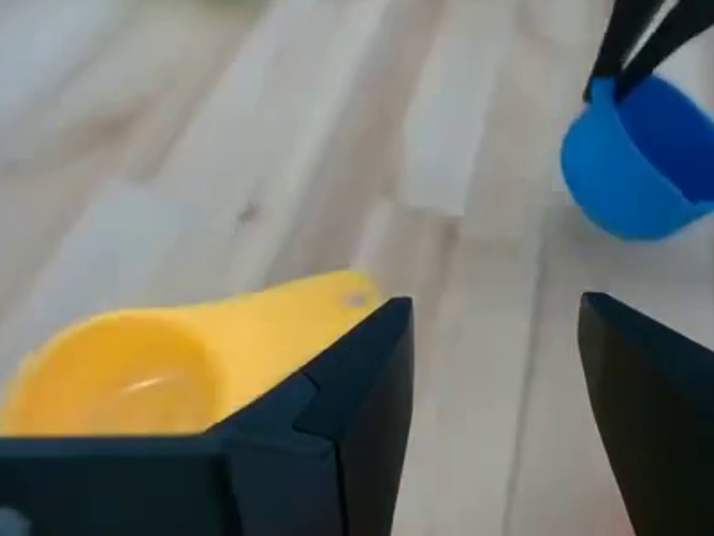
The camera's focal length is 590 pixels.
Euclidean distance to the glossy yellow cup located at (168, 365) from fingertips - 7 in.
